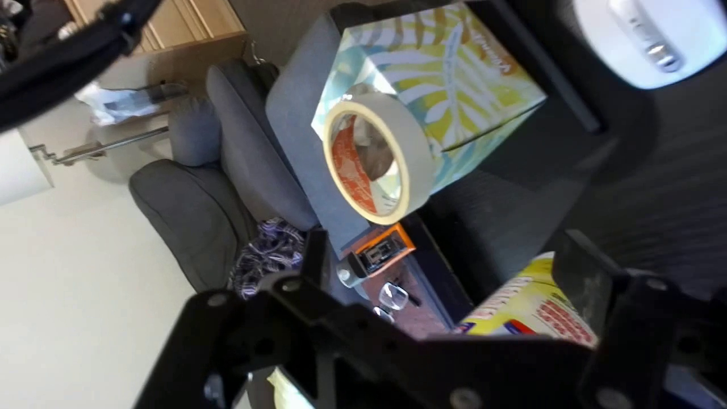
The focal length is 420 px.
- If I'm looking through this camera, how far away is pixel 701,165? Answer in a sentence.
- The camera sees pixel 701,165 at a depth of 0.27 m.
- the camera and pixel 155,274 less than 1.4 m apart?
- No
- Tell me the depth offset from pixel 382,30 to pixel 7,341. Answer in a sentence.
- With pixel 382,30 set to zero depth, pixel 7,341 sits at 1.54 m.
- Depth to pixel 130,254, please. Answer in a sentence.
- The depth of pixel 130,254 is 2.12 m.
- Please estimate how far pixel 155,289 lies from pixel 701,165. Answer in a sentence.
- The distance separating pixel 155,289 and pixel 701,165 is roughly 2.30 m.
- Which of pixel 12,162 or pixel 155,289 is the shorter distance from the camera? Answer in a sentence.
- Of the two, pixel 12,162 and pixel 155,289, the one nearest the camera is pixel 12,162.
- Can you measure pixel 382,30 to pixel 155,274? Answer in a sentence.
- Going straight from pixel 382,30 to pixel 155,274 covers 2.18 m.
